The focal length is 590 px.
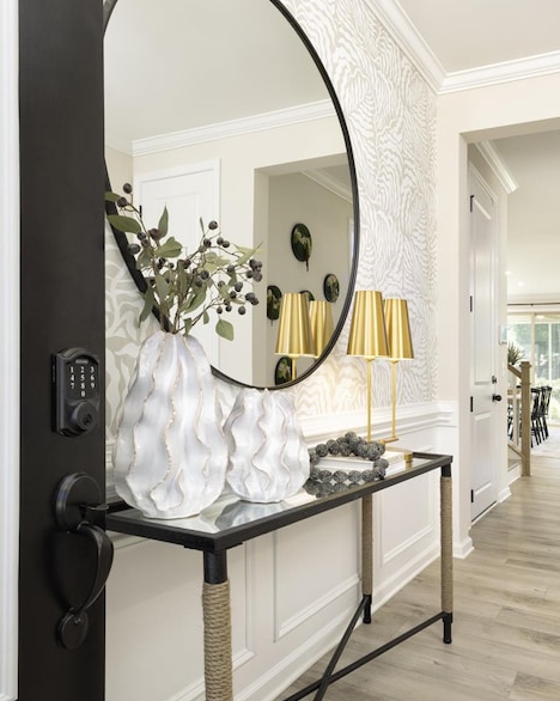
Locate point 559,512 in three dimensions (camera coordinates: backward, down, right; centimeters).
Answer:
(-415, 118, 203)

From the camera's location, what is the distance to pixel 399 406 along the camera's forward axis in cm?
274

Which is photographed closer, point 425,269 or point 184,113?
point 184,113

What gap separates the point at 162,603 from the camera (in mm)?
1435

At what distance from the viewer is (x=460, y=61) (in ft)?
10.3

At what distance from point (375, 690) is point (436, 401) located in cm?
171

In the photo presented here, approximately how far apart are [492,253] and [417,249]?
5.68 ft

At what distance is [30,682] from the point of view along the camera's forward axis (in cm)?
80

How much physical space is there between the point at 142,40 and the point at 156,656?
4.76ft

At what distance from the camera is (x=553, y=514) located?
408 cm

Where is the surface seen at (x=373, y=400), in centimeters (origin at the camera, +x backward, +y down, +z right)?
(-250, 21, 40)

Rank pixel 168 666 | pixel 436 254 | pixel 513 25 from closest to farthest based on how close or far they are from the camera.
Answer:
pixel 168 666 → pixel 513 25 → pixel 436 254

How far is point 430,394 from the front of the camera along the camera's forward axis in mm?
3170

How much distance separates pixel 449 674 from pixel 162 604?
42.3 inches

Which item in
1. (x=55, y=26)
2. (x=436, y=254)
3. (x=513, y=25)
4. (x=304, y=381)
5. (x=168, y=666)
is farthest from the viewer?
(x=436, y=254)

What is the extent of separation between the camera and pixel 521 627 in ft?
7.38

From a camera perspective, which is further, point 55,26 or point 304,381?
point 304,381

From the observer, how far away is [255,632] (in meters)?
1.75

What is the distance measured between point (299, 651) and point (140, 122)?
1672 mm

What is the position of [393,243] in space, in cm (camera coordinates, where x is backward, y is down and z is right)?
(-271, -49, 52)

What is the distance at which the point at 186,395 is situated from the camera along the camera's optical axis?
117 centimetres

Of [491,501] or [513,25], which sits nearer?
[513,25]

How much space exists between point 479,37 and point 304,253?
5.85 feet
